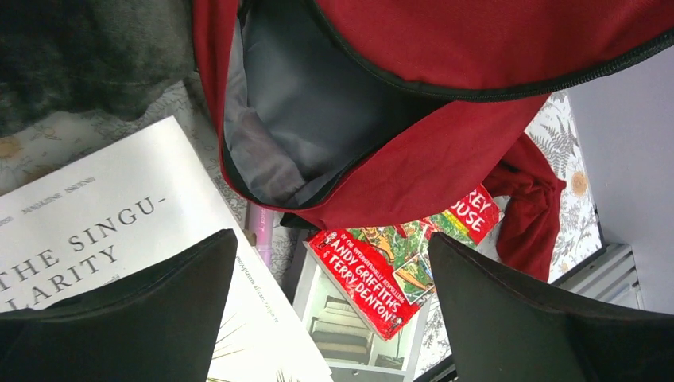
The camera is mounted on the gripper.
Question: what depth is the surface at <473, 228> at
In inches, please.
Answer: Approx. 15.0 inches

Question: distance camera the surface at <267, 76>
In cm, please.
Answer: Approx. 28.8 centimetres

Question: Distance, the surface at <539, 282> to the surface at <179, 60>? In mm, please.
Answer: Approx. 248 millimetres

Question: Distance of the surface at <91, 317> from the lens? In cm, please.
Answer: Approx. 6.1 centimetres

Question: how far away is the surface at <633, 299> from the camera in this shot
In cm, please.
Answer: Approx. 63.1 centimetres

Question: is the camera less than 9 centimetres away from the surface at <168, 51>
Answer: No

